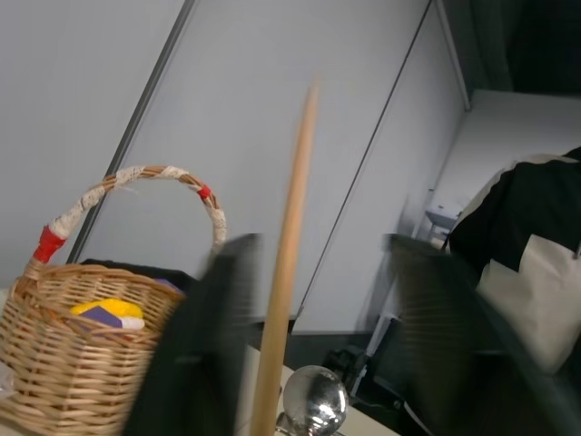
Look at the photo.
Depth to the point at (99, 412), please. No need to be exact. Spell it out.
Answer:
three hundred nine millimetres
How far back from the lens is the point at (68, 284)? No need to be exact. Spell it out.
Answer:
four hundred thirty-eight millimetres
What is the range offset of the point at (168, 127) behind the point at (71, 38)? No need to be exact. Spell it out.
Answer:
two hundred eighteen millimetres
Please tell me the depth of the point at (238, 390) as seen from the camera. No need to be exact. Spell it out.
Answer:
eighty millimetres
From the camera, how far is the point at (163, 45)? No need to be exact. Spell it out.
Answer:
eight hundred seventy-one millimetres
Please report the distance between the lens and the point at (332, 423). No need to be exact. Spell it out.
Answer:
two hundred twenty-two millimetres
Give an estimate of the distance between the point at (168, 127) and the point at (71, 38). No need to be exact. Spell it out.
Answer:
two hundred eighty-two millimetres
